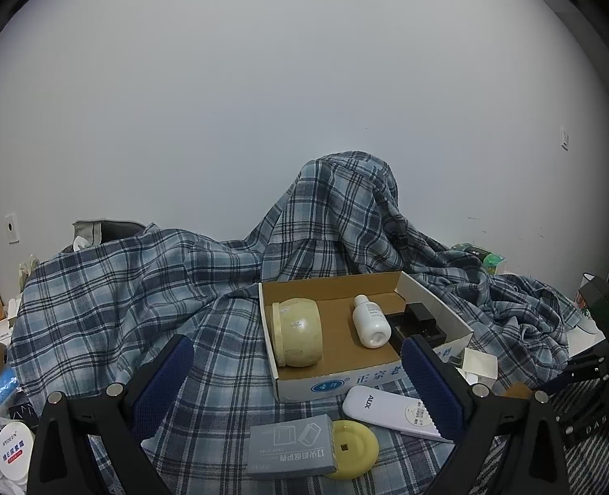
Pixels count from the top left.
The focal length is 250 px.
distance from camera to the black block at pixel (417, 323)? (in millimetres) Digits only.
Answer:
279
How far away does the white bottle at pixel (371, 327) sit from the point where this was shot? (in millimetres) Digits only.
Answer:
277
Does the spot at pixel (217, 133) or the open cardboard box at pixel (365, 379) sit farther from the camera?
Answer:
spot at pixel (217, 133)
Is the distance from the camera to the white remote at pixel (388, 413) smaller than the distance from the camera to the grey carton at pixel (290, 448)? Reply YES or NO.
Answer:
NO
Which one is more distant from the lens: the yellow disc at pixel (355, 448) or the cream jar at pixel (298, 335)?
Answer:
cream jar
